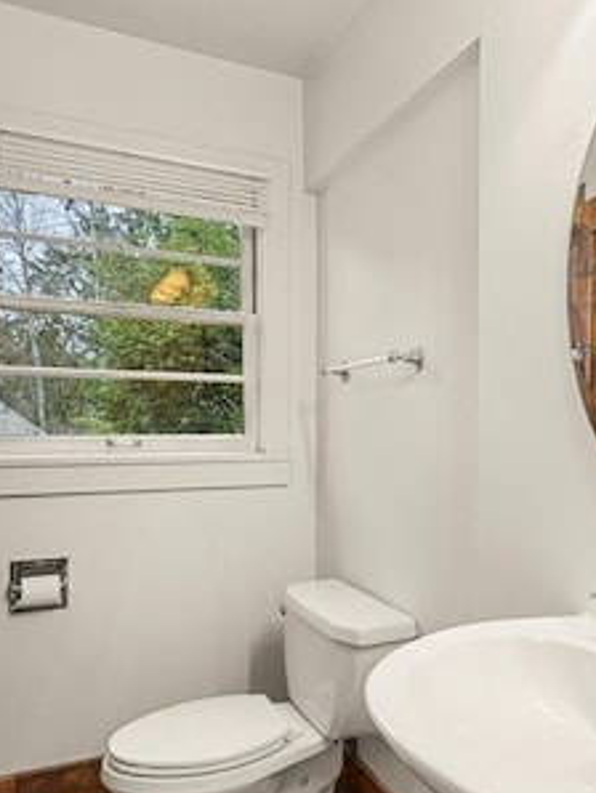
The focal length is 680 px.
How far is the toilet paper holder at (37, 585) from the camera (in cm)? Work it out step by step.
Opposite edges: (7, 586), (69, 586)
Physical span ≈ 18.2 cm
Span in the image = 69 - 7 = 62 px
Distance from the camera = focal length * physical span / span in the image = 680 * 18.2 / 62 = 199.6 cm
